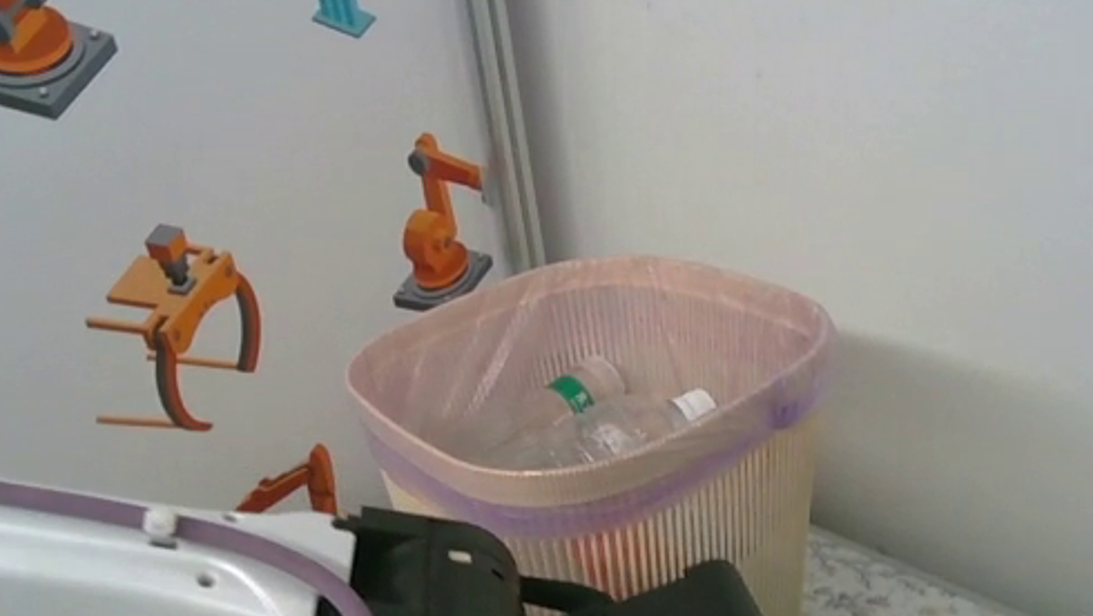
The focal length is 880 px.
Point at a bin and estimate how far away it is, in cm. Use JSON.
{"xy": [719, 489], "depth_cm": 43.8}
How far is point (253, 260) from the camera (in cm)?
79.0
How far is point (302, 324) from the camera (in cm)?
83.8
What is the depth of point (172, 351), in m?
0.77
